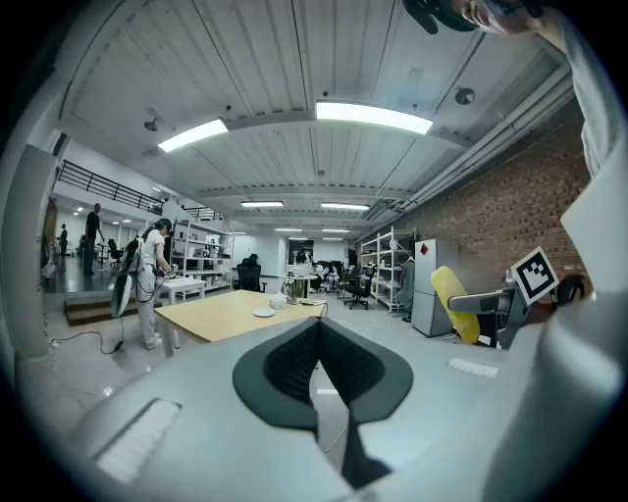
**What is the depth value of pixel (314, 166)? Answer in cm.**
252.6

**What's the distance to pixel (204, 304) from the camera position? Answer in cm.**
92.8

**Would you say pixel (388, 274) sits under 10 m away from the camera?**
yes

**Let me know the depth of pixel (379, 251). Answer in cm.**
398.7

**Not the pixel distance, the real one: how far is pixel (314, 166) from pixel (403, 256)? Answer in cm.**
309.7

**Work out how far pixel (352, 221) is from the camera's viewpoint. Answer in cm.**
528.0

